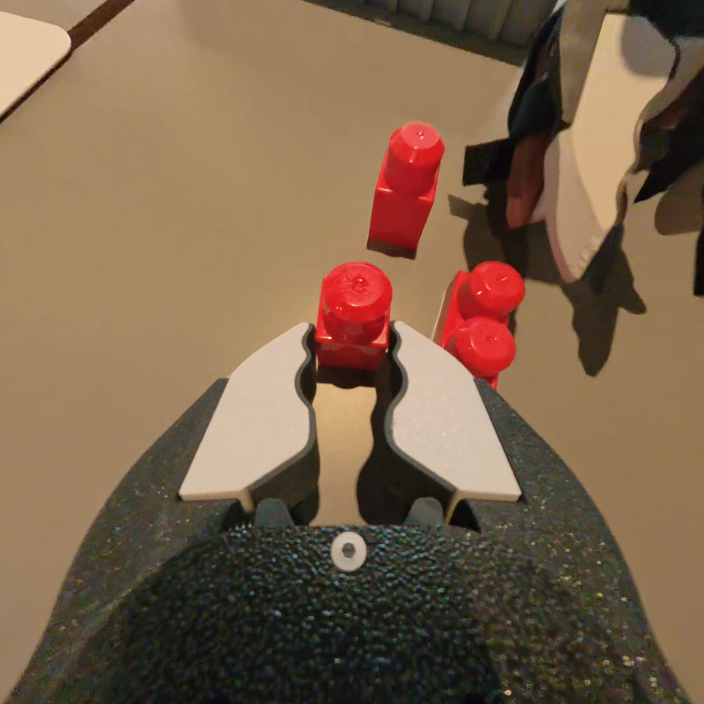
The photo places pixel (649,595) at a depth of 13.2 centimetres.
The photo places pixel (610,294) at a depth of 18.5 centimetres.
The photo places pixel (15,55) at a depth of 22.0 centimetres.
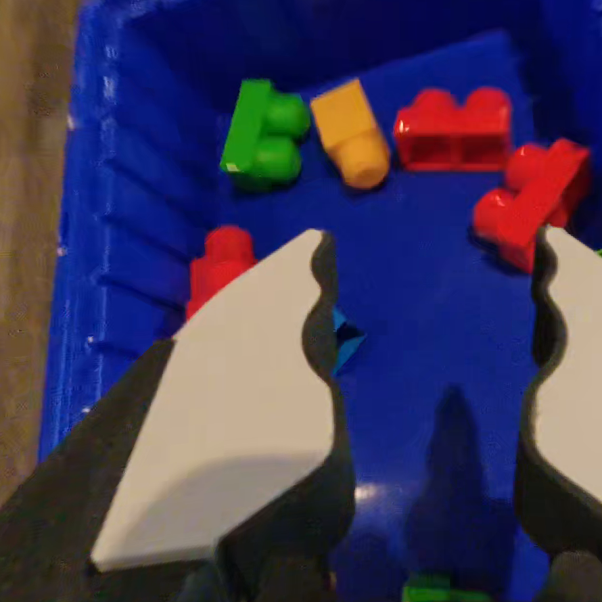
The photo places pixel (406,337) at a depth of 29.5 centimetres.
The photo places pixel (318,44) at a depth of 34.5 centimetres.
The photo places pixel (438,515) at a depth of 26.0 centimetres.
